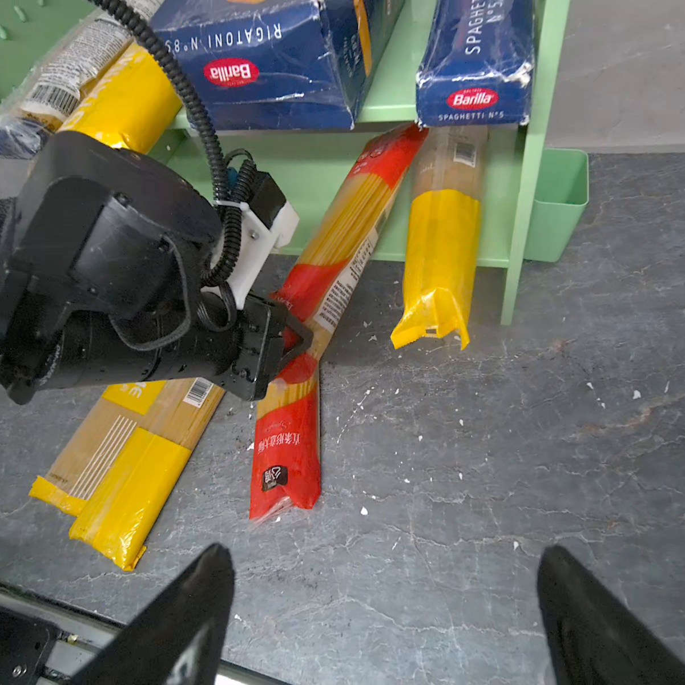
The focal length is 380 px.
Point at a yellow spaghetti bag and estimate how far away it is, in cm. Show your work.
Location: (446, 212)
Edges: (408, 234), (478, 240)
Apparent size = √((478 - 408)² + (240 - 234)²) = 70 px
Actual size ≈ 6.7 cm
Depth = focal length × actual size / apparent size = 380 × 6.7 / 70 = 36.4 cm
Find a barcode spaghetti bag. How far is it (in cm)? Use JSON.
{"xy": [325, 277], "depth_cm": 35.7}
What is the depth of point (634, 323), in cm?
46.7
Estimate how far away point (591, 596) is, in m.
0.075
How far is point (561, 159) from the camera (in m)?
0.479
